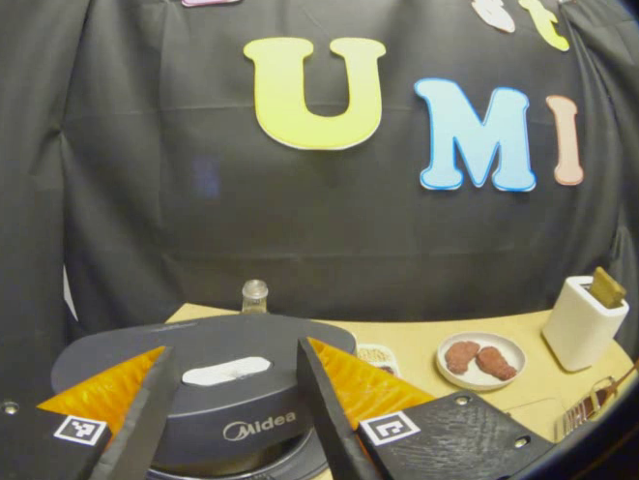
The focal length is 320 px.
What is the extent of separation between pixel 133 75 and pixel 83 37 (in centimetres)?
30.8

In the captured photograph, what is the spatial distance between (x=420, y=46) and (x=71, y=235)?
3.829 feet

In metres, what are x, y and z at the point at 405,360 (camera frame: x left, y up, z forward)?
(-0.204, -0.298, 0.619)

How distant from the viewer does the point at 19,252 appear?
0.522 m

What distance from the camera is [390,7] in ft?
2.023

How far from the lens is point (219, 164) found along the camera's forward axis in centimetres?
68.1

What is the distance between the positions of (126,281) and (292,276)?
0.474 metres

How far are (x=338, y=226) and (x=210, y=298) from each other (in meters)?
0.385

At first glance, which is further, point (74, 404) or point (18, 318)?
point (18, 318)

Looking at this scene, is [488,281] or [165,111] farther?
[488,281]

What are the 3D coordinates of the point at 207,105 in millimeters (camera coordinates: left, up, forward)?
(264, 375, 655)

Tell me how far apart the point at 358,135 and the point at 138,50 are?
68.7 centimetres

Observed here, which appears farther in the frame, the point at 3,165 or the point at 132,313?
the point at 132,313

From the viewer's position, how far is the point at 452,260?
755mm

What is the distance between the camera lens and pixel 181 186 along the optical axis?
690 millimetres

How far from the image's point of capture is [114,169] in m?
0.669

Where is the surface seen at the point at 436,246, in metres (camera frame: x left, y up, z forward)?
(-0.298, -0.025, 0.743)

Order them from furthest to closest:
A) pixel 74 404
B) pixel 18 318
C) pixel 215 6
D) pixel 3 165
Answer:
pixel 215 6, pixel 18 318, pixel 3 165, pixel 74 404

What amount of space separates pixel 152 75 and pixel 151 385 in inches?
34.18

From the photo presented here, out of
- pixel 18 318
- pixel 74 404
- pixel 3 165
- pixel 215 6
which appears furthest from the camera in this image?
pixel 215 6

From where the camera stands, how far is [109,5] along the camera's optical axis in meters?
0.542

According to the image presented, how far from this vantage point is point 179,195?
0.694 meters

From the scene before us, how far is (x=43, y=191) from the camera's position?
0.591m
